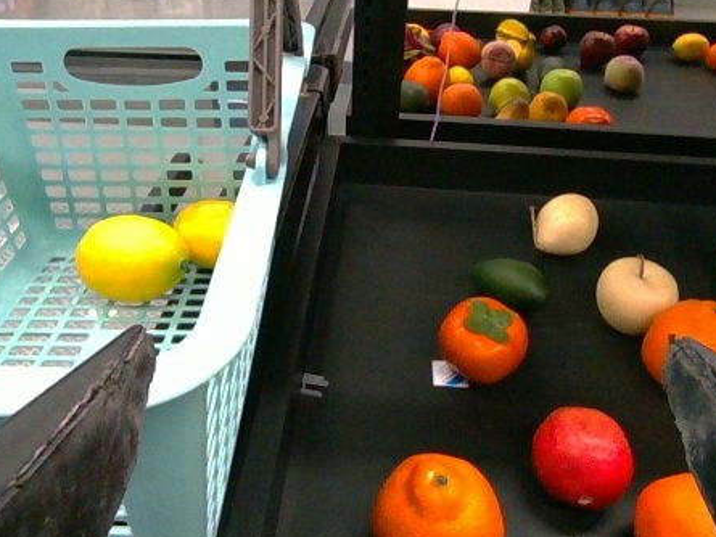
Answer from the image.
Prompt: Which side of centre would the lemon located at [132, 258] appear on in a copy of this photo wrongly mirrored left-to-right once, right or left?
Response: right

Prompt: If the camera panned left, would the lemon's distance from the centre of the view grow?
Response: no

